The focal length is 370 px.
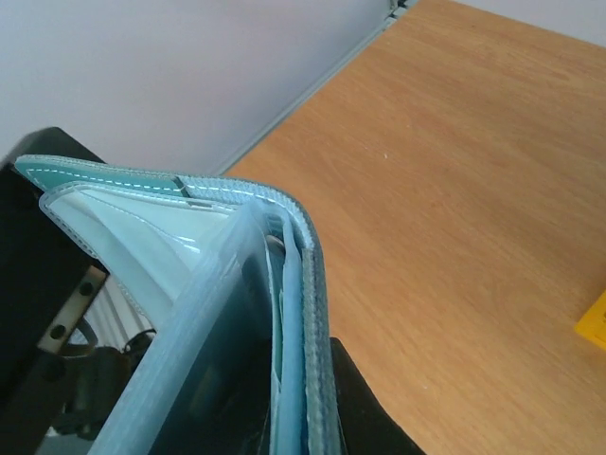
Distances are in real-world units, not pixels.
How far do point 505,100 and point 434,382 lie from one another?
39.4cm

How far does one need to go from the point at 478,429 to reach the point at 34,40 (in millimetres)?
659

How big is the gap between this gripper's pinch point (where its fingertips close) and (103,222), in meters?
0.087

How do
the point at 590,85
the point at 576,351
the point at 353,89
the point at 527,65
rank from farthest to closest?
the point at 353,89
the point at 527,65
the point at 590,85
the point at 576,351

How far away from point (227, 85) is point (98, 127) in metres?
0.215

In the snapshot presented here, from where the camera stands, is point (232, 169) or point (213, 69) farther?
point (232, 169)

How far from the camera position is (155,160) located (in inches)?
24.88

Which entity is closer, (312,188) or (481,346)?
(481,346)

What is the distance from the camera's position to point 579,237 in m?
0.412

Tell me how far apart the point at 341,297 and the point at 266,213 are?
1.283ft

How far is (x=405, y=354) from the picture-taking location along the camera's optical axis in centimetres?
42.2

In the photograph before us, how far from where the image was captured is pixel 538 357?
0.376 m

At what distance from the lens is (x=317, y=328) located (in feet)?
0.253

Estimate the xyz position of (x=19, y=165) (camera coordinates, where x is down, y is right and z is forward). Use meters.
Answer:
(-0.021, -0.097, 0.127)

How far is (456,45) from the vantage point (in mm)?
598

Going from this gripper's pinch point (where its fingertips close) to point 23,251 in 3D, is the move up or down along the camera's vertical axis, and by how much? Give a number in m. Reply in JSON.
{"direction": "up", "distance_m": 0.023}

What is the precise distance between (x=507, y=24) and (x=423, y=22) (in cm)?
13.6

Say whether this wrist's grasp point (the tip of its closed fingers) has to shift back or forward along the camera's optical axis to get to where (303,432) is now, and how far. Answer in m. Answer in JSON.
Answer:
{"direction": "back", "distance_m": 0.032}

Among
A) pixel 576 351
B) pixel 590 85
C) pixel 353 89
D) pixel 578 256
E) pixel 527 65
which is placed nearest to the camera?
pixel 576 351

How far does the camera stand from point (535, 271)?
412mm

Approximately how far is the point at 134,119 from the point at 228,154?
18.7 centimetres

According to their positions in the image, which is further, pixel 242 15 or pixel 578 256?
pixel 242 15

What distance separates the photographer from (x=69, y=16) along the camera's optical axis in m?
0.450

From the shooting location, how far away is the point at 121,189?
116 millimetres

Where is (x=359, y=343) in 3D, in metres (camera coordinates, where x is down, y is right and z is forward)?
(0.142, 0.071, 0.446)

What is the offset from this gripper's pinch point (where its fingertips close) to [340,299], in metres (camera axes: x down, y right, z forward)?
(0.061, 0.051, 0.383)

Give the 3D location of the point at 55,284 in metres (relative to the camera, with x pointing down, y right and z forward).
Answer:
(0.025, -0.104, 0.157)
